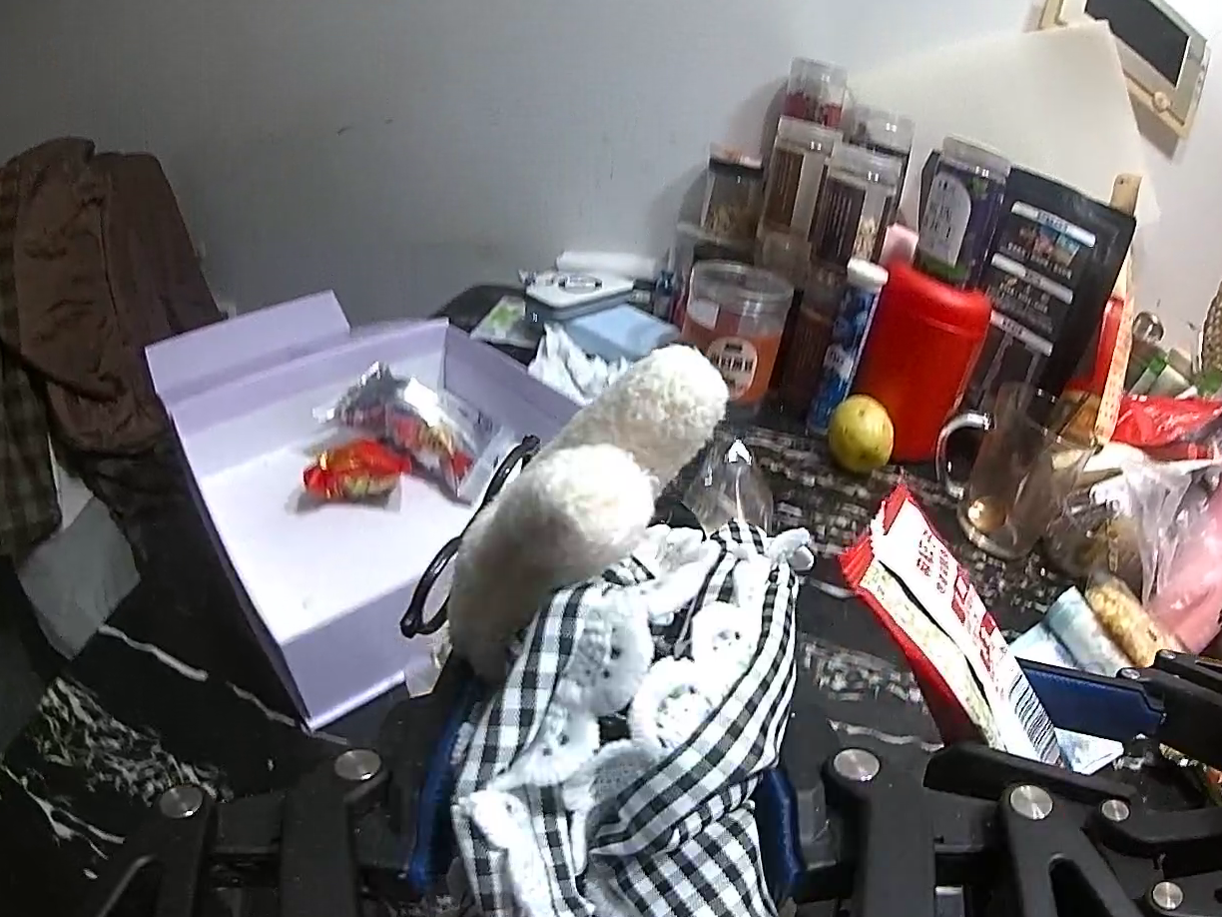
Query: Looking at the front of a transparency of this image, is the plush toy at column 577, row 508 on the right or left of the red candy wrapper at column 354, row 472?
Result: Right
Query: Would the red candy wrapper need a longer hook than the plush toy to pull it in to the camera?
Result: Yes
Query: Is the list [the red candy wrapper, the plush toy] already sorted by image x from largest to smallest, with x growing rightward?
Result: No
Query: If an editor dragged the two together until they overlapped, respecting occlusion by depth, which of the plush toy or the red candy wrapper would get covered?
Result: The red candy wrapper
